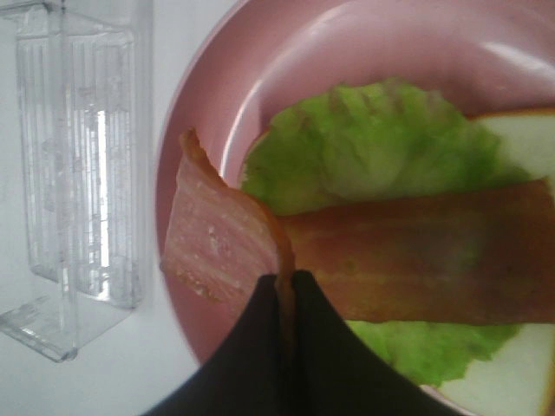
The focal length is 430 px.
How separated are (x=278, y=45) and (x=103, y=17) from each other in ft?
0.412

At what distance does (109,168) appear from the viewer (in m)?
0.271

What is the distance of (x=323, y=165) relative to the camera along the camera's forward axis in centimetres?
16.4

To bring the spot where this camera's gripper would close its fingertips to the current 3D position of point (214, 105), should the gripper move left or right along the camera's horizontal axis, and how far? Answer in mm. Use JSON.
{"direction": "left", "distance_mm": 30}

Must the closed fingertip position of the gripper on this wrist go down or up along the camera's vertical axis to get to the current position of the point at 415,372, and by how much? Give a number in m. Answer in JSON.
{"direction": "down", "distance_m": 0.033}

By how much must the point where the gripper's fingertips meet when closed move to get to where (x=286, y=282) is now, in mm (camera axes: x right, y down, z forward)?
(2, -8, -9)

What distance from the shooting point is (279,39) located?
0.187 m

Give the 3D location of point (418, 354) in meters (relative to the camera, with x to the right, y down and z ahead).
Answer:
(0.050, 0.057, 0.155)

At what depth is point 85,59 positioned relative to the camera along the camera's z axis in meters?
0.267

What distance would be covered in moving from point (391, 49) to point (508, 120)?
54mm

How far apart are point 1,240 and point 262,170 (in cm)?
27.0

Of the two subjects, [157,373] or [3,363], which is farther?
[3,363]

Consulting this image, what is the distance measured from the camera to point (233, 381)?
70 mm

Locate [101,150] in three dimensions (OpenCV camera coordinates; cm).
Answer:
(-11.0, -2.6, 27.2)

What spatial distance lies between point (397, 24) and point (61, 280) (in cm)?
28.4

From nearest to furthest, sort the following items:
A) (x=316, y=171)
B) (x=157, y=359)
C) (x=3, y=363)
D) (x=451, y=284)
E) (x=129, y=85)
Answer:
(x=451, y=284) → (x=316, y=171) → (x=129, y=85) → (x=157, y=359) → (x=3, y=363)

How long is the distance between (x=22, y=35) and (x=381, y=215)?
27.9cm

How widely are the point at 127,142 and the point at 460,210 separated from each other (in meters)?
0.193

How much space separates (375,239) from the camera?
0.502 ft

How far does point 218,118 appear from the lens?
0.209 meters

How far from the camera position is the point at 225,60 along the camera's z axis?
192mm

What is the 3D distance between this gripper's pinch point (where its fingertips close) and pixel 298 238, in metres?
0.052

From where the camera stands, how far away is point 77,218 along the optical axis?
29.6 centimetres

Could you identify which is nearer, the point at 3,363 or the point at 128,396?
the point at 128,396

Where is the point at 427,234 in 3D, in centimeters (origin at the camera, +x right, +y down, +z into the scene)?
(4.9, 1.4, 14.3)

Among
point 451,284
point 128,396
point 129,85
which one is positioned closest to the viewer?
point 451,284

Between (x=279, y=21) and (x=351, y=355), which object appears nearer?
(x=351, y=355)
